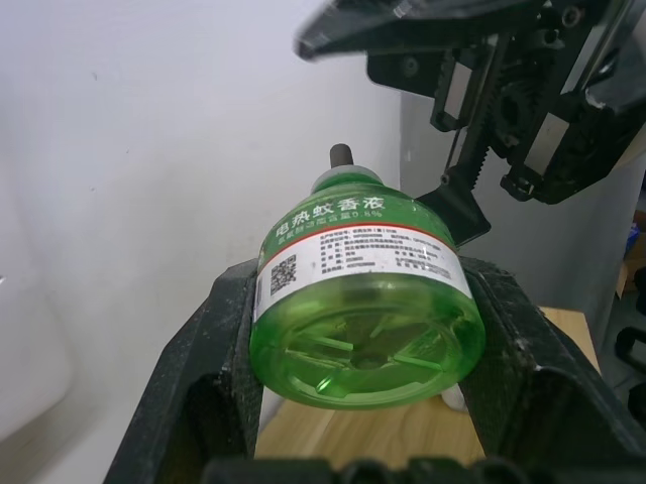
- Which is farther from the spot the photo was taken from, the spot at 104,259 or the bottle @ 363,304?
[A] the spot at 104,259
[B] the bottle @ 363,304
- [A]
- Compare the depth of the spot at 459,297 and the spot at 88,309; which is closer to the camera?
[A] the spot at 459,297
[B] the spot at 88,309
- [A]
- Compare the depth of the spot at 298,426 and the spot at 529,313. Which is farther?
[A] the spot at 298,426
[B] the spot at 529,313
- [A]
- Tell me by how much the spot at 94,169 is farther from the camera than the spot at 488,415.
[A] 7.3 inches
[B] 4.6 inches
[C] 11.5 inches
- [A]
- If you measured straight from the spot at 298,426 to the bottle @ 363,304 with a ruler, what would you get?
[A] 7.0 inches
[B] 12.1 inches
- [B]
